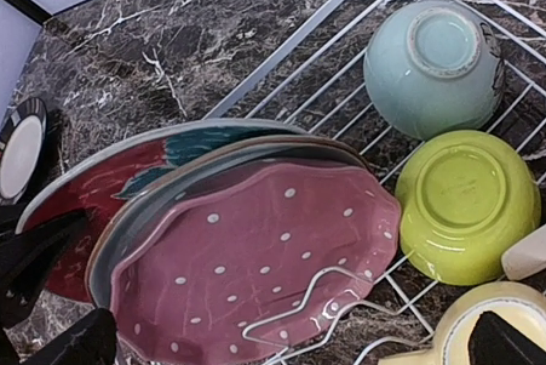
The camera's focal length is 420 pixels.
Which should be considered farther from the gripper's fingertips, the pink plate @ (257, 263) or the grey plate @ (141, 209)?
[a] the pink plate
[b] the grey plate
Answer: [a]
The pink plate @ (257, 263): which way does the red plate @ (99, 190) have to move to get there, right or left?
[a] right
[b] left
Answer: [a]
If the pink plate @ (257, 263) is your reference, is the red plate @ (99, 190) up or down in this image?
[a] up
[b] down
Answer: [a]
